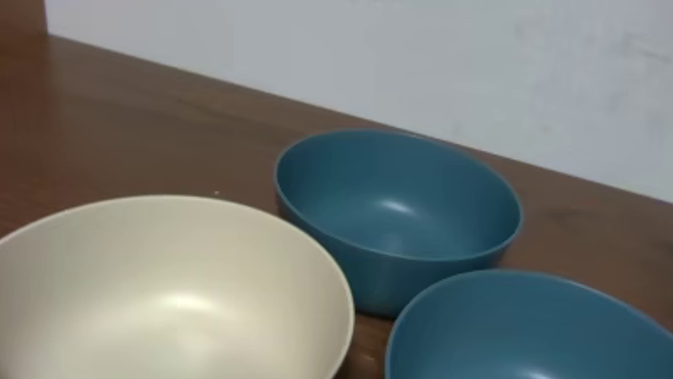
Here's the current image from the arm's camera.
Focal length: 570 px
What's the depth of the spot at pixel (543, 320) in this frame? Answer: 31.1 cm
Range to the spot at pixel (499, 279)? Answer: 30.6 cm
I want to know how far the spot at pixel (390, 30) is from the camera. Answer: 57.2 cm
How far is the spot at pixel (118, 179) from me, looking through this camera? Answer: 46.1 cm
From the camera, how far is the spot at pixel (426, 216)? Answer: 45.5 cm
